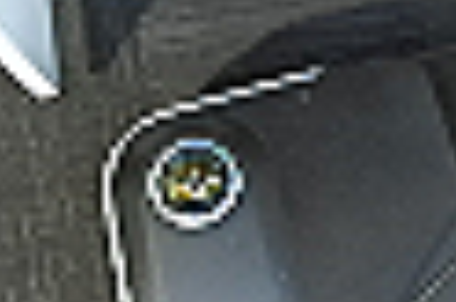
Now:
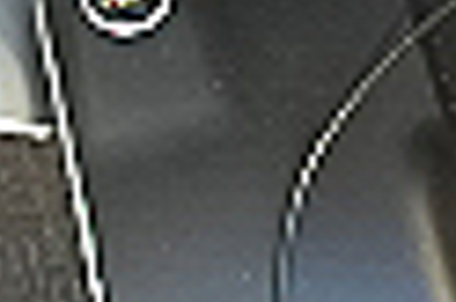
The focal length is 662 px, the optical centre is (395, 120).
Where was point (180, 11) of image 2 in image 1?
[245, 201]
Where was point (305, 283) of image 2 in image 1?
out of view
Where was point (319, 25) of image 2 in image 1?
[382, 209]
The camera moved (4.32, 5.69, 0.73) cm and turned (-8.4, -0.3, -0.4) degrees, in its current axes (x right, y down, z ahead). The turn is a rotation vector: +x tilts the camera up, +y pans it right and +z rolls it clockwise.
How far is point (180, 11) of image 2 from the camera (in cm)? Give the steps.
In image 1: (245, 201)
Lens distortion: small
Corrected for the turn = (245, 201) rotated by (8.4, 0.3, 0.4) degrees = (249, 102)
Shift in y = 102 - 11 = 91 px
Pixels from centre = 102 - 120 = -18 px
Depth = (focal length × move down - pixels from centre × move ahead) / shift = (662 × 5.69 - (-18) × 0.73) / 91 = (3766.78 - (-13.14)) / 91 = 3779.92 / 91 = 41.5 cm
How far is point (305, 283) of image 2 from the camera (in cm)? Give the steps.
In image 1: out of view, so can't triangulate
Estimated depth ≈ 40.0 cm
